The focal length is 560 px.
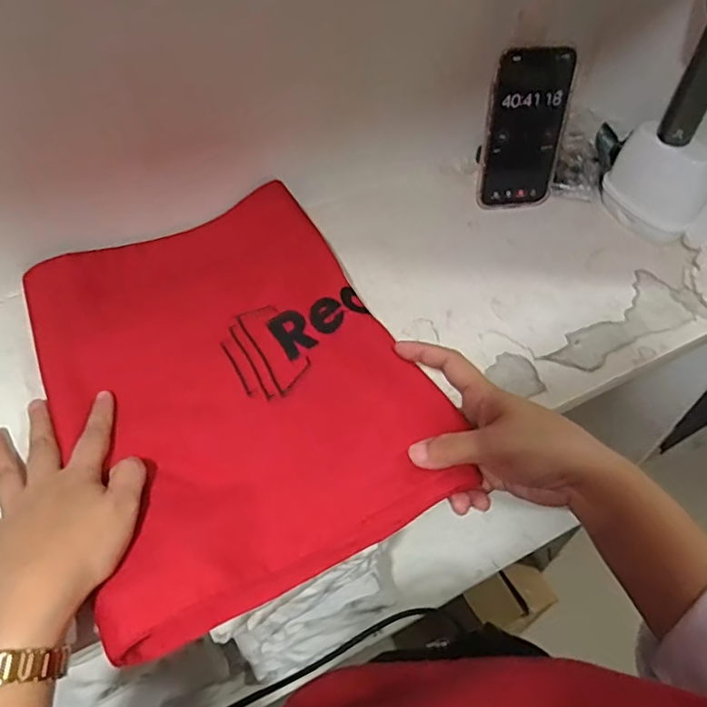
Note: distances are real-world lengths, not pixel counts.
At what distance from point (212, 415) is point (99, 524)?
11.1 centimetres

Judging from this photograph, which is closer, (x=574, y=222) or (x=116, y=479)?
(x=116, y=479)

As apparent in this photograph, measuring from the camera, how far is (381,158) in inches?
23.86

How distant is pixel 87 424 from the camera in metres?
0.39

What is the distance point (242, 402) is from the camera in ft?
1.37

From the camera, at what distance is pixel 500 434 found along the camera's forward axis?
13.22 inches

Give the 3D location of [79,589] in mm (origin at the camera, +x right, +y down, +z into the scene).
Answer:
(-147, 127, 303)

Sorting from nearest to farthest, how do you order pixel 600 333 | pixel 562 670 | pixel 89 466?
pixel 562 670, pixel 89 466, pixel 600 333

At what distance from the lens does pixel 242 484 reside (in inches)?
14.84

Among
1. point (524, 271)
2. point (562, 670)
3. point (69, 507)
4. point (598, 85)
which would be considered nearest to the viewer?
point (562, 670)

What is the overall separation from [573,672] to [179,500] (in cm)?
24.8

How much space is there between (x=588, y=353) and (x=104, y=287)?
41.2 cm

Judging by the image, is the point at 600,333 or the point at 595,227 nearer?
the point at 600,333

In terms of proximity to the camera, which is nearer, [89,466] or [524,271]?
[89,466]

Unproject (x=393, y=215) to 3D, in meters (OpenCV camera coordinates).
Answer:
(0.041, -0.142, 0.579)

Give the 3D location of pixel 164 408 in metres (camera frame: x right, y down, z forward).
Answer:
(-0.139, 0.041, 0.415)

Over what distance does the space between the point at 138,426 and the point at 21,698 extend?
175mm

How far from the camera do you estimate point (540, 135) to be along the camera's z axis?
21.35 inches

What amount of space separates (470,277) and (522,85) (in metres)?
0.18

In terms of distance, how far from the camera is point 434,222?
1.894 ft

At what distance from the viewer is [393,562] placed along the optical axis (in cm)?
84.5

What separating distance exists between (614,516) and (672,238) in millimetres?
329

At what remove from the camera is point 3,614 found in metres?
0.28
